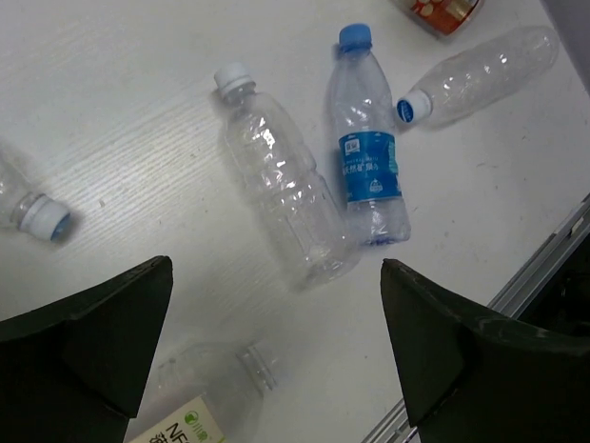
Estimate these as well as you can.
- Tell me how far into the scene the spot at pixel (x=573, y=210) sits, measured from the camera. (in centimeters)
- 52.1 cm.
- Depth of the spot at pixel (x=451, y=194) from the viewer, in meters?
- 0.449 m.
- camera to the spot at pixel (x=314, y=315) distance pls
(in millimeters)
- 382 mm.
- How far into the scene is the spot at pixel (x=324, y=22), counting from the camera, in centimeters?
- 40.2 cm.
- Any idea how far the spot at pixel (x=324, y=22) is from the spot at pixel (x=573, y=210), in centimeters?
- 42.4 cm.
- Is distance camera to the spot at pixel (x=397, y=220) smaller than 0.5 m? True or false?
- True.
